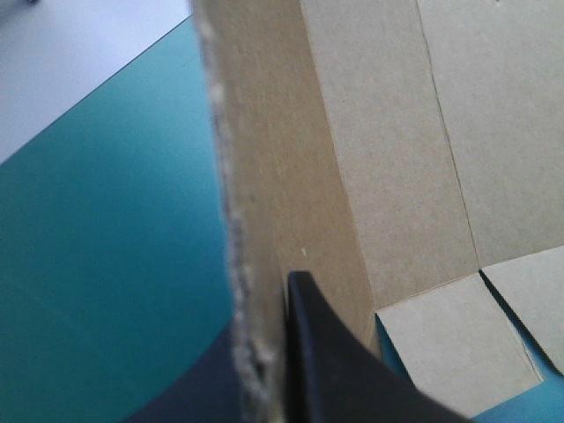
**Check which of pixel (538, 402) and pixel (45, 167) is farther from the camera.**
Pixel (45, 167)

**Pixel (284, 293) closer than 8 cm to the lens?**
No

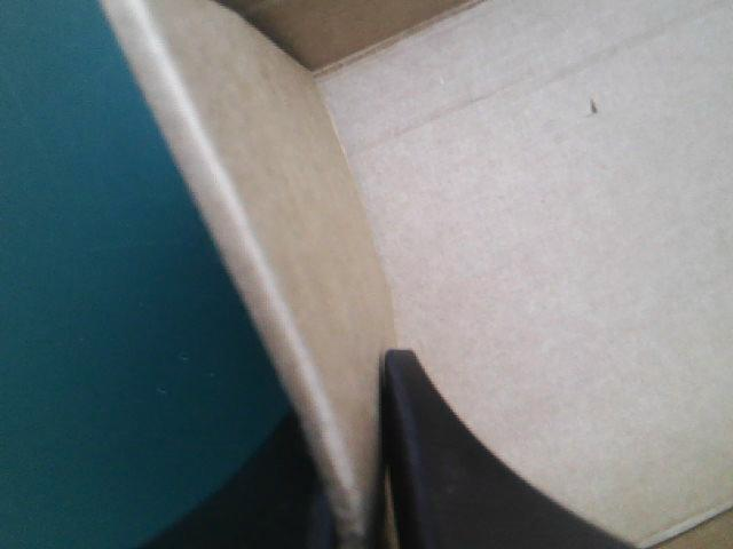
**Pixel (39, 101) closer than 23 cm to the lens?**
Yes

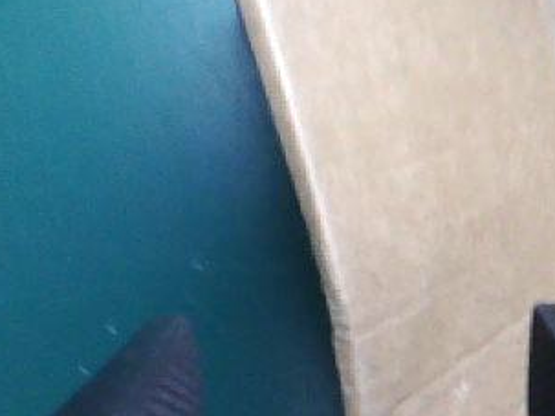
**Pixel (299, 0) closer than 6 cm to the lens?**
No

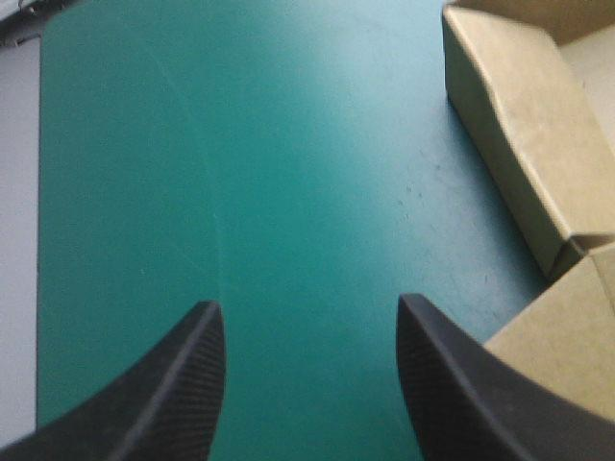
**Pixel (561, 116) closer than 60 cm to the lens?**
Yes

